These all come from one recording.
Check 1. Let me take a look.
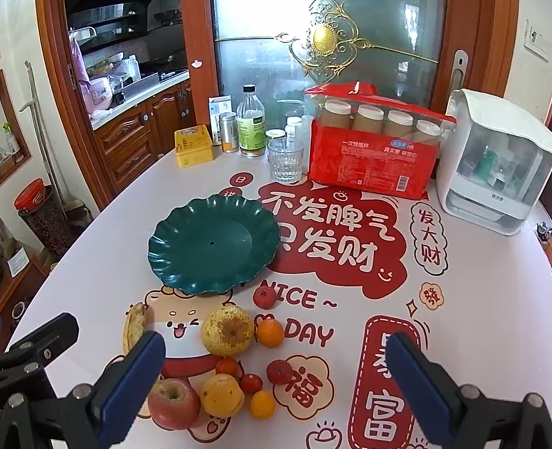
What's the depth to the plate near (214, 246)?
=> 483 millimeters
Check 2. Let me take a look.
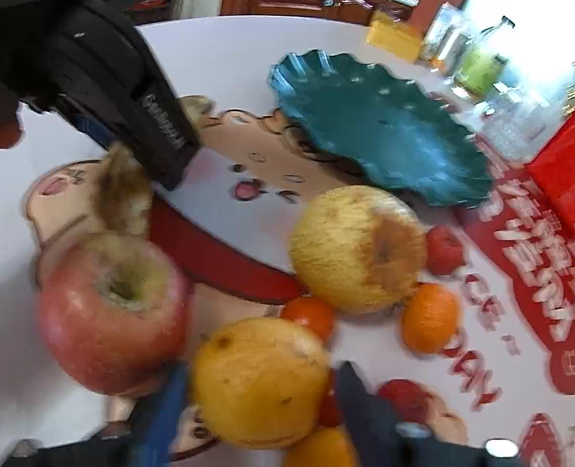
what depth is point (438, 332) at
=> 152 millimeters
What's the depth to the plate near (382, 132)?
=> 292 millimeters
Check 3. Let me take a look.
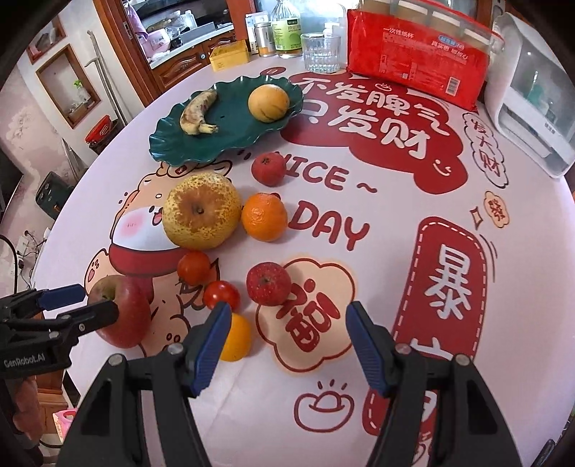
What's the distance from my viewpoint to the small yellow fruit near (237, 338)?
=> 140 millimeters
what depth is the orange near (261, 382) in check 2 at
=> 96 millimeters
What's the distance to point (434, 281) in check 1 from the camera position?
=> 426 millimeters
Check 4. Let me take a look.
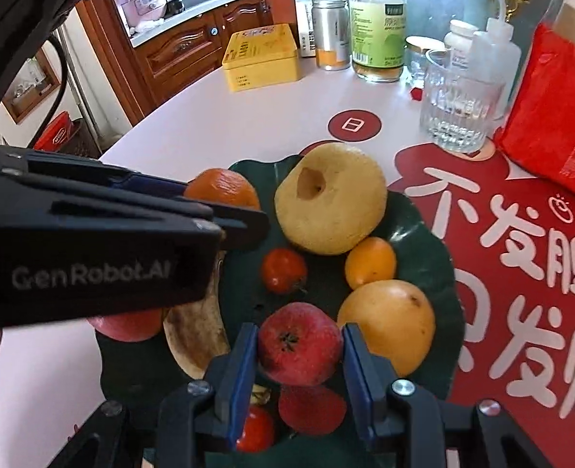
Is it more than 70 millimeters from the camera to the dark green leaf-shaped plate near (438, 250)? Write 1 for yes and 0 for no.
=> 1
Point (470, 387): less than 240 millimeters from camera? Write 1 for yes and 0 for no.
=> 1
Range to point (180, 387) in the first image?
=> 264 millimeters
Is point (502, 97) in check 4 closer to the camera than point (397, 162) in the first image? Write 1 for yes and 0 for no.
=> 1
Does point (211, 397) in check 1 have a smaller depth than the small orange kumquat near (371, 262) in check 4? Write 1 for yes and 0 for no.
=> 0
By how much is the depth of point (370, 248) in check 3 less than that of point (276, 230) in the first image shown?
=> 306 millimeters
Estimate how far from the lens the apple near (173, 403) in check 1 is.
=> 241 millimeters
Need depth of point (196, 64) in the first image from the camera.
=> 688 millimeters
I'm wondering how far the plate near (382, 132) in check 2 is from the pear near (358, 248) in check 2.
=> 196 millimeters
